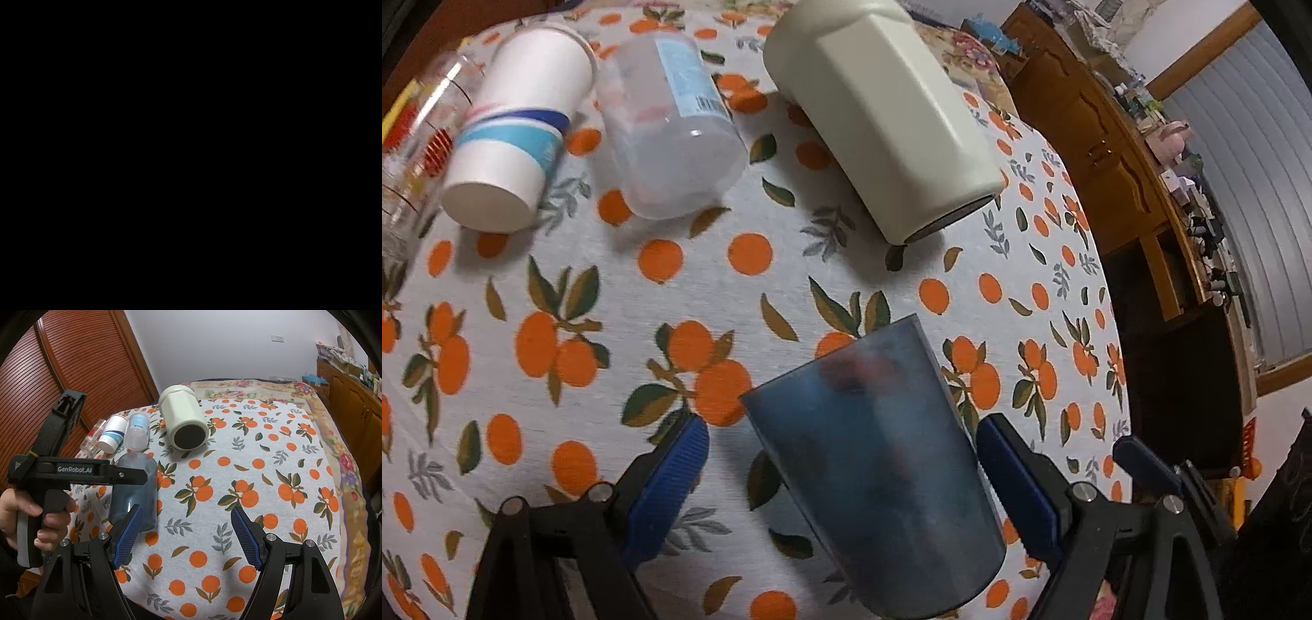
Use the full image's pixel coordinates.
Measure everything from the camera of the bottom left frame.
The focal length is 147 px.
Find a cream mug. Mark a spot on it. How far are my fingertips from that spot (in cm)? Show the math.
Where the fingertips would meet: at (188, 508), depth: about 12.9 cm
Cream mug: at (185, 422), depth: about 21.9 cm
Forward = object depth - fingertip depth = 21.9 - 12.9 = 9.0 cm
Right of the fingertips: about -0.4 cm
Down from the fingertips: about -10.7 cm
Distance = sqrt(forward^2 + right^2 + down^2) = sqrt(9.0^2 + (-0.4)^2 + (-10.7)^2) = 14.0 cm
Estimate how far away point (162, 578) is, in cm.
14.1
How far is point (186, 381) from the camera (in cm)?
203.9
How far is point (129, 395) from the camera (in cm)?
108.5
